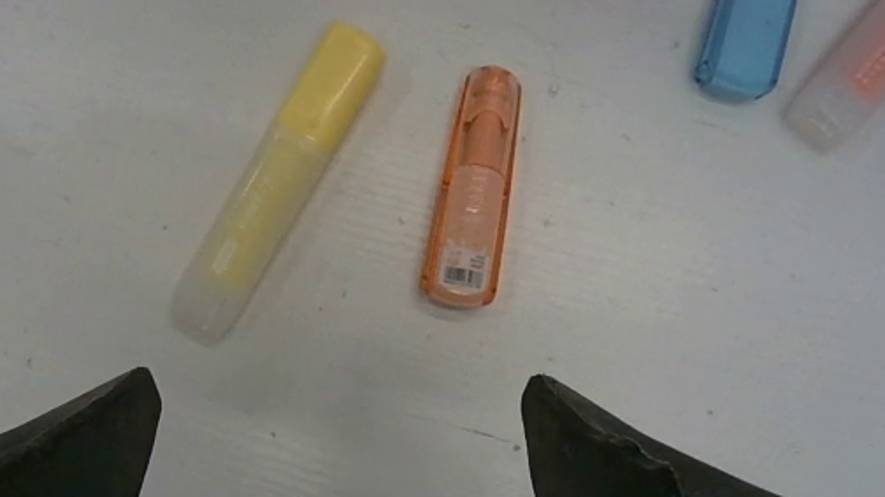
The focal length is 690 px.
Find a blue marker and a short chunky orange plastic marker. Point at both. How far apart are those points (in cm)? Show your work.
Blue marker: pixel (750, 23), depth ≈ 23.6 cm
Short chunky orange plastic marker: pixel (469, 216), depth ≈ 23.9 cm
Difference across the image ≈ 11.8 cm
Depth difference = 23.9 - 23.6 = 0.3 cm
Total distance = √(difference across the image² + depth difference²) = √(11.8² + 0.3²) = 11.8 cm
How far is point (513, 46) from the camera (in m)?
0.250
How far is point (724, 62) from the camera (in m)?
0.237
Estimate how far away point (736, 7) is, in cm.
23.7
